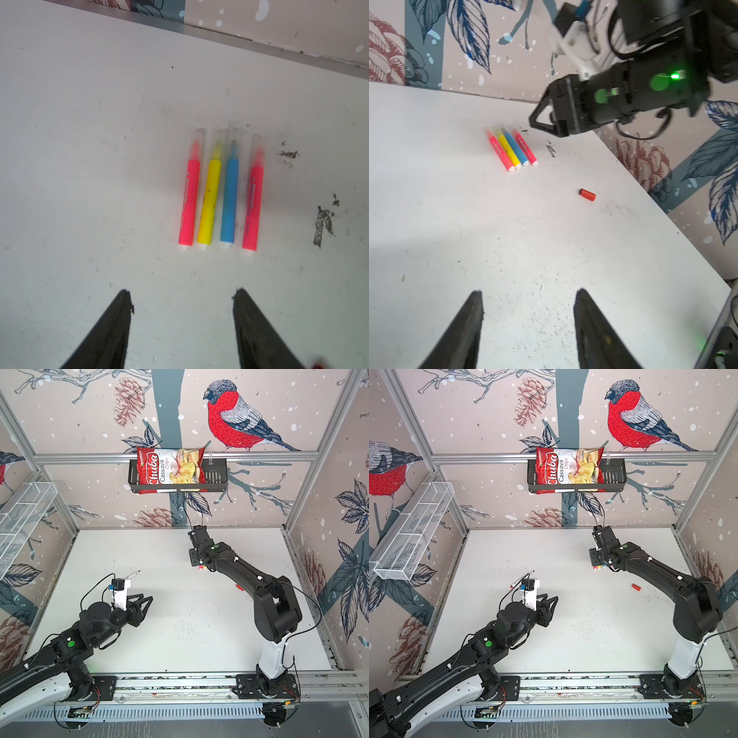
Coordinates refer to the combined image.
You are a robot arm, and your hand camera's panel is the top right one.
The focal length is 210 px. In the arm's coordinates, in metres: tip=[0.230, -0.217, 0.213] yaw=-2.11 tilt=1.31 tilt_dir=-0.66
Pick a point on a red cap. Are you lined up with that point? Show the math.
Red cap: at (587, 194)
Going straight down, the gripper lands at: (449, 368)
Error right in the picture ≈ 0.243 m
Error up in the picture ≈ 0.305 m
Picture right, in the arm's axes = (cos(yaw), sin(yaw)) = (cos(-2.11), sin(-2.11)) = (-0.513, -0.858)
Picture up, in the arm's axes = (-sin(yaw), cos(yaw)) = (0.858, -0.513)
Move = error right × picture right + error up × picture up = 0.243 × (-0.513, -0.858) + 0.305 × (0.858, -0.513) = (0.137, -0.365) m
Target = tip + move = (0.230, -0.217) + (0.137, -0.365) = (0.367, -0.582) m
Distance to move = √(0.137² + (-0.365)²) = 0.390 m
Lined up (within 0.02 m)? 0.390 ≥ 0.02, so no
